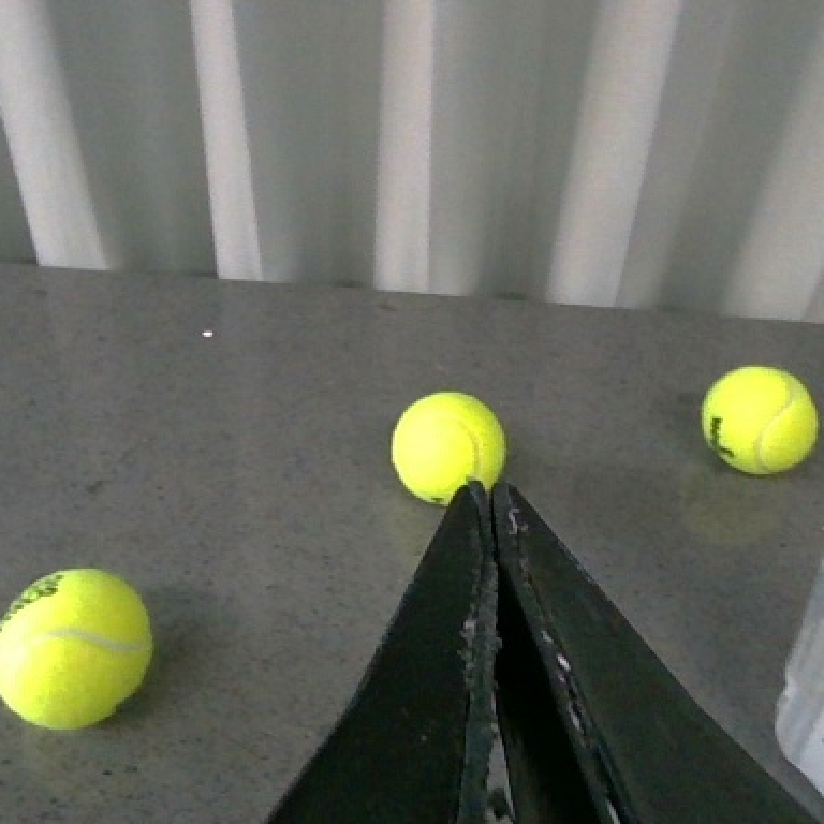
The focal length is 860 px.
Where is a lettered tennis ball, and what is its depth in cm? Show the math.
Location: (76, 642)
Opposite edges: (71, 569), (71, 728)
Size in the image = 728 - 569 = 159 px
Real size ≈ 6.7 cm
Depth = focal length * real size / size in the image = 860 * 6.7 / 159 = 36.2 cm
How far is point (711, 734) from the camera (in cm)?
6.4
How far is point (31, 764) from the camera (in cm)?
37.3
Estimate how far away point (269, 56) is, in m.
0.617
